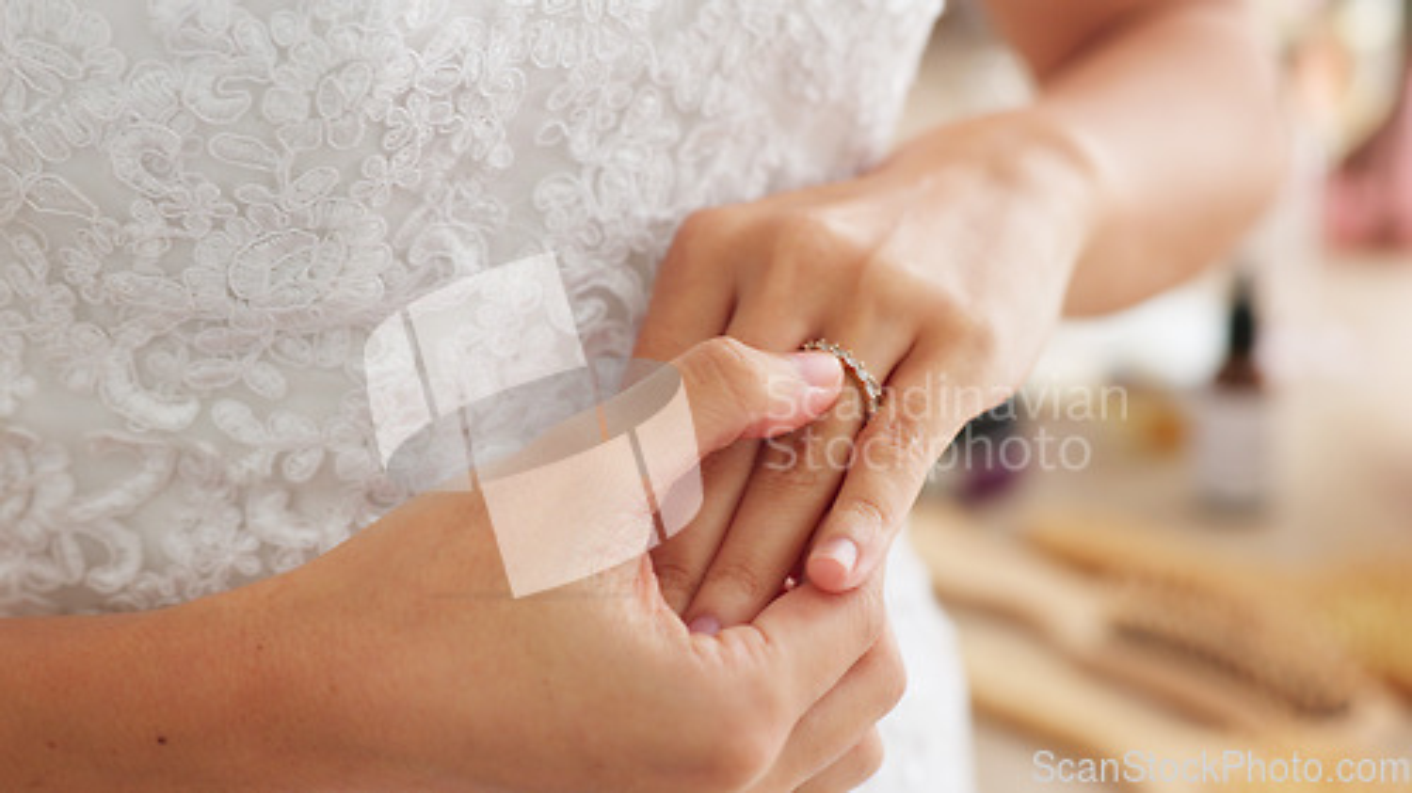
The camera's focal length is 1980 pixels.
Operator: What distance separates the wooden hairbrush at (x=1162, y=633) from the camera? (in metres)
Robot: 0.760 m.
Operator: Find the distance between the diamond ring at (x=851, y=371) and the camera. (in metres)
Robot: 0.423 m.
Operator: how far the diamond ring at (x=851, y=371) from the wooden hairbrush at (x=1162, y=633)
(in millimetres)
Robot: 379 mm.
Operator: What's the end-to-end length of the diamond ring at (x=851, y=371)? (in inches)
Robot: 0.7 in.
